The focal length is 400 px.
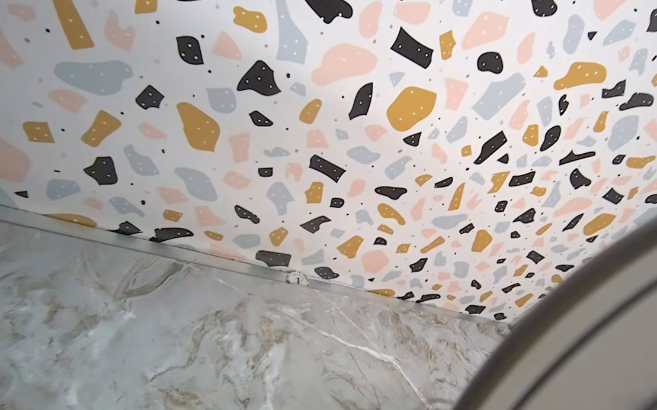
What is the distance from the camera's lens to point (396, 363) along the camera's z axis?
2.187ft

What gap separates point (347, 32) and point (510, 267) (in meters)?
0.577

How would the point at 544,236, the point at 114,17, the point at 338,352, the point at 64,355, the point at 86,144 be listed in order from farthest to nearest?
the point at 544,236
the point at 338,352
the point at 86,144
the point at 64,355
the point at 114,17

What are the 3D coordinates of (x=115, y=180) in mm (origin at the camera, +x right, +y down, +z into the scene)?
(-251, -22, 558)

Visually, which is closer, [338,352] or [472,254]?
[338,352]

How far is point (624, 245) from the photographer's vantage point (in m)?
0.057

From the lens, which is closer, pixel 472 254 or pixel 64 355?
pixel 64 355

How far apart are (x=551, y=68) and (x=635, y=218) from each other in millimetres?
451

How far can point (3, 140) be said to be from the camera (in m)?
0.510

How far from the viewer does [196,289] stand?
0.586m

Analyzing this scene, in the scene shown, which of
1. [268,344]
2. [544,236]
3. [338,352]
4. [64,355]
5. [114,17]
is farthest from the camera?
[544,236]

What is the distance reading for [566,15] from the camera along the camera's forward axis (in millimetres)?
457

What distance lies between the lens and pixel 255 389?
0.528m

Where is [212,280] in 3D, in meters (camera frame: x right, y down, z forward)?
(-0.160, 0.106, 0.609)

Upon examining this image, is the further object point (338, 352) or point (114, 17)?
point (338, 352)

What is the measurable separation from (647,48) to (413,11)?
0.333 m

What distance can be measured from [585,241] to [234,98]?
719mm

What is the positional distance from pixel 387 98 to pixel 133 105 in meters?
0.278

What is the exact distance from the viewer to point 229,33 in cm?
45.0

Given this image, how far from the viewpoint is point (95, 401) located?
447 mm

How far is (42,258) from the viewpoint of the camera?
1.722 feet

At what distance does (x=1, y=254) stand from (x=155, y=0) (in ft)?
1.018

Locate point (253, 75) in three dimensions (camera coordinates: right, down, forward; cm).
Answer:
(-7.5, -12.7, 48.0)
